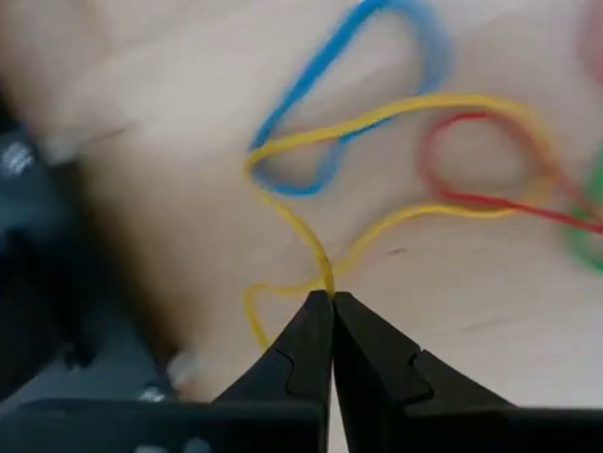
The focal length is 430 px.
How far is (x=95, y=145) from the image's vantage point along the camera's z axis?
6.50 inches

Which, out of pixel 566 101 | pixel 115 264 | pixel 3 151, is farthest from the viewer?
pixel 115 264

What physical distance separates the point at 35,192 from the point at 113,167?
0.097ft

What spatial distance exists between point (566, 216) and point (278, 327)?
0.106 metres

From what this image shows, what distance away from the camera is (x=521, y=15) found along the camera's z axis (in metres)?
0.121

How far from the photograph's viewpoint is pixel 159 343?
187mm

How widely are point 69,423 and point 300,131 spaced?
122mm

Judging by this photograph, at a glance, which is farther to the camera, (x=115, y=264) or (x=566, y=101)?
(x=115, y=264)

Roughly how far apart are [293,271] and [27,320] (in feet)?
0.314

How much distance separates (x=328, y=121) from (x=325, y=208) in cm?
2.9

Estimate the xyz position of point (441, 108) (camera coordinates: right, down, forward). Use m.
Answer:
(0.042, -0.035, 0.133)

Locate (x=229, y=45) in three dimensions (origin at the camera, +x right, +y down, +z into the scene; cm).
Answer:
(-2.4, -5.9, 14.1)

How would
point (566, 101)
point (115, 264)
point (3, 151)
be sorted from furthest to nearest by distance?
point (115, 264), point (3, 151), point (566, 101)

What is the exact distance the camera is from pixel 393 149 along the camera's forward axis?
140mm

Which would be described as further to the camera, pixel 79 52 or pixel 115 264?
pixel 115 264

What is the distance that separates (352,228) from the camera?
15.2cm

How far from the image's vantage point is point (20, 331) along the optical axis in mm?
141

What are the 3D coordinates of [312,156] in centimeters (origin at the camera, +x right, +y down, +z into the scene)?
(0.3, -2.4, 14.7)

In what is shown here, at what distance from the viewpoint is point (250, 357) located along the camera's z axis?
18.1cm

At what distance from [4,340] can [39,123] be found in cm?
8.6

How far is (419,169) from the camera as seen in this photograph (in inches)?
5.52

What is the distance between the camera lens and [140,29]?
14.6cm

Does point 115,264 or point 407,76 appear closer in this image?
point 407,76
